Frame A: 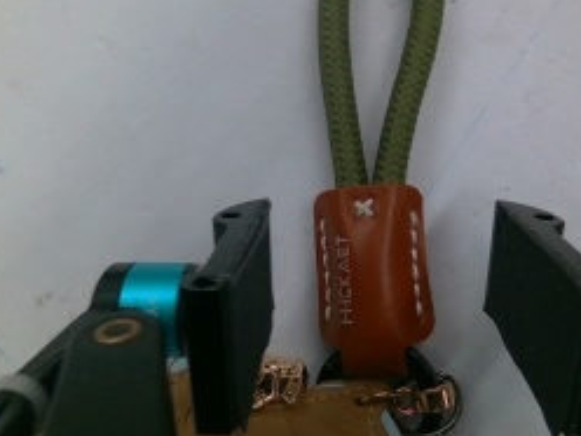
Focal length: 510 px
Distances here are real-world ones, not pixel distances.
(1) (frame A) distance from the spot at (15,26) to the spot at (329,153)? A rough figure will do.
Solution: ~0.09 m
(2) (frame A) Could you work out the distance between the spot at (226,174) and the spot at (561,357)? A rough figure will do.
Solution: ~0.08 m
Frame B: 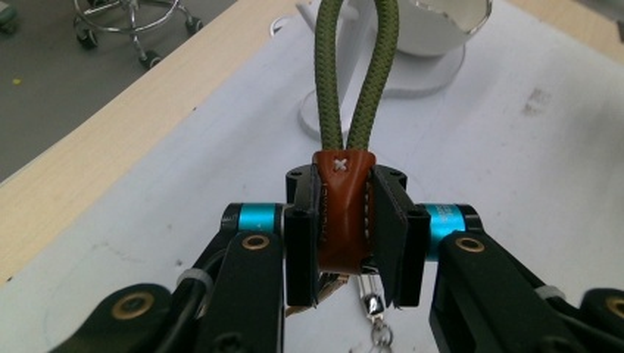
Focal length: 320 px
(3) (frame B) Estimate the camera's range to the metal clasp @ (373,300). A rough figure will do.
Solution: ~0.26 m
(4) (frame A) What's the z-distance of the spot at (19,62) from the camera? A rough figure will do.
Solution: ~0.13 m
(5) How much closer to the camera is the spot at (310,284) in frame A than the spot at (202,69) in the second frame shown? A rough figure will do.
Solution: 0.24 m
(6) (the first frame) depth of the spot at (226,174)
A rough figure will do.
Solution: ~0.12 m
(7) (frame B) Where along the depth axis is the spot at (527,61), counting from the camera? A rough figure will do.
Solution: ~0.40 m
